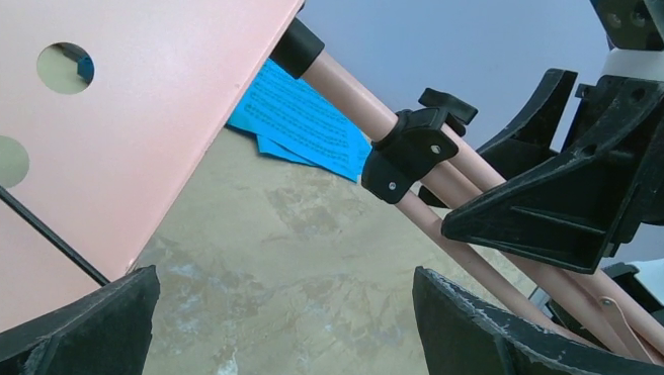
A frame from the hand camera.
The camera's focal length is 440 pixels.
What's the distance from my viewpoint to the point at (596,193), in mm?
It's 227 mm away.
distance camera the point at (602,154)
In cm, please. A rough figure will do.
About 22 cm.
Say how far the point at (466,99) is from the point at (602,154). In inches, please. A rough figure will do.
About 22 in, straight-line.
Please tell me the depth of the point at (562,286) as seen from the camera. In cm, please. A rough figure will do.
Maybe 26 cm.
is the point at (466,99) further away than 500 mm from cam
yes
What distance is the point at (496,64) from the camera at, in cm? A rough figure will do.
That's 72 cm.
